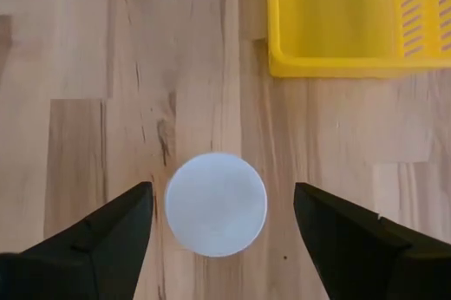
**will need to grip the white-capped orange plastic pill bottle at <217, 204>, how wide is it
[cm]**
4.3 centimeters

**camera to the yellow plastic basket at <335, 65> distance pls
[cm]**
Roughly 14.0 centimeters from the viewpoint.

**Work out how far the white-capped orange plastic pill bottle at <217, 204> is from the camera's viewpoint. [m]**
Approximately 0.120 meters.

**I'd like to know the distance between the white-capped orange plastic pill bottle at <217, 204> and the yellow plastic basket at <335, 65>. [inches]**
The distance is about 3.6 inches.

